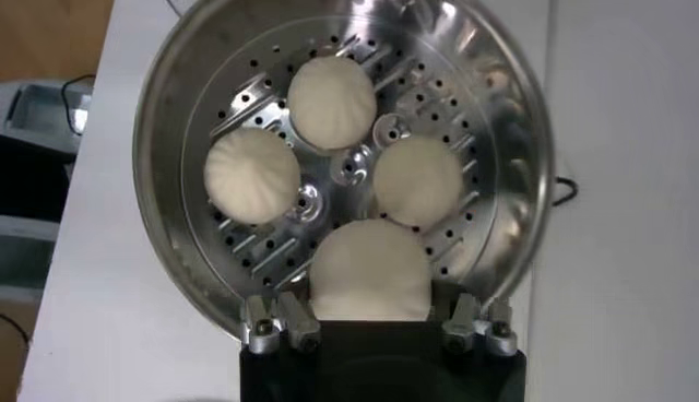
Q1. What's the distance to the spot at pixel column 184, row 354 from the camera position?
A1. ~41.9 centimeters

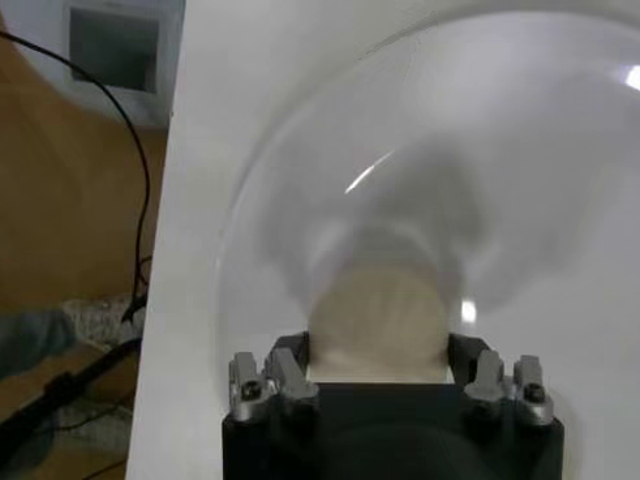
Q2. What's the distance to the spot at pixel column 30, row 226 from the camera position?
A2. ~116.0 centimeters

